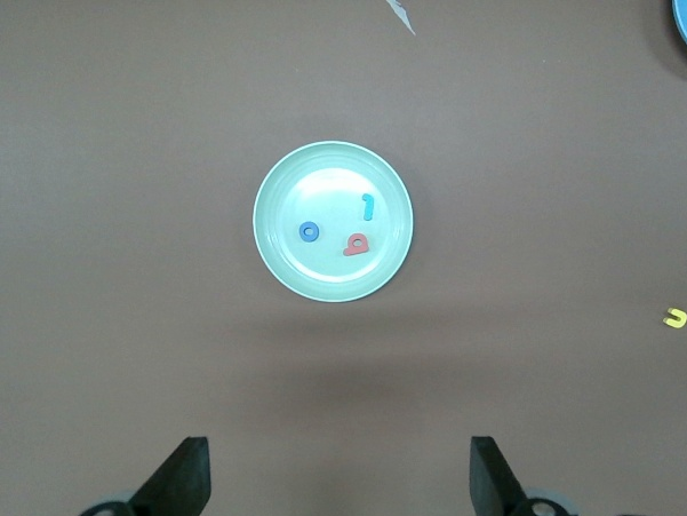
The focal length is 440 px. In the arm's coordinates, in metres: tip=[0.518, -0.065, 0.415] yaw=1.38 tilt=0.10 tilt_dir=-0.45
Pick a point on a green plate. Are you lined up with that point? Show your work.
Green plate: pixel (334, 217)
Going straight down, the gripper lands at: (369, 269)
Error right in the picture ≈ -0.044 m
Error up in the picture ≈ 0.066 m
Picture right, in the arm's axes = (cos(yaw), sin(yaw)) = (cos(1.38), sin(1.38)) = (0.190, 0.982)
Picture up, in the arm's axes = (-sin(yaw), cos(yaw)) = (-0.982, 0.190)
Move = error right × picture right + error up × picture up = -0.044 × (0.190, 0.982) + 0.066 × (-0.982, 0.190) = (-0.073, -0.031) m
Target = tip + move = (0.518, -0.065) + (-0.073, -0.031) = (0.445, -0.096) m
Length of the move = √((-0.073)² + (-0.031)²) = 0.079 m
Lined up (within 0.02 m)? 0.079 ≥ 0.02, so no
